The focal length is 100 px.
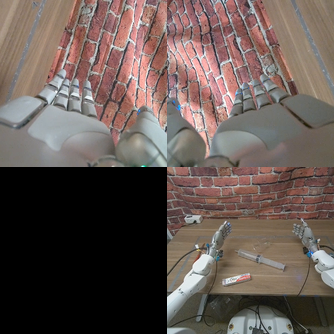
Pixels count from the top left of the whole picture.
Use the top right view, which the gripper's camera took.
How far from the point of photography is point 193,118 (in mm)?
546

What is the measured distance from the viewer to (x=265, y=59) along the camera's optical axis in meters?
0.541

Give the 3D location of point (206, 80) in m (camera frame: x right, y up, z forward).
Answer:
(-0.281, 0.014, 0.613)

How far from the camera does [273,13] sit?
475mm

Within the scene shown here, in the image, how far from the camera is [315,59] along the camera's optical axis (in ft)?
0.952

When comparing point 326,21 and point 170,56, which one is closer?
point 326,21

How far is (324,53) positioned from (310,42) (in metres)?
0.052

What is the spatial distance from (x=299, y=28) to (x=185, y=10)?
0.829 meters

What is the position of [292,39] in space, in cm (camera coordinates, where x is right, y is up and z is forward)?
(13.5, 13.5, 38.0)

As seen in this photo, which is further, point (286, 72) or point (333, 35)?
point (286, 72)

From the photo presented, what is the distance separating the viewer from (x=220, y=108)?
1.848 feet

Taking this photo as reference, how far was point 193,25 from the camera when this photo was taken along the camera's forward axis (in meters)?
0.712

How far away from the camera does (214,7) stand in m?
0.679

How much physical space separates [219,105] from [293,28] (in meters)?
0.465

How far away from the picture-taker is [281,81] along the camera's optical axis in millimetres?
523

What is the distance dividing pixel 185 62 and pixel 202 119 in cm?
39.6

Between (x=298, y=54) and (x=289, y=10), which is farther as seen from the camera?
(x=298, y=54)
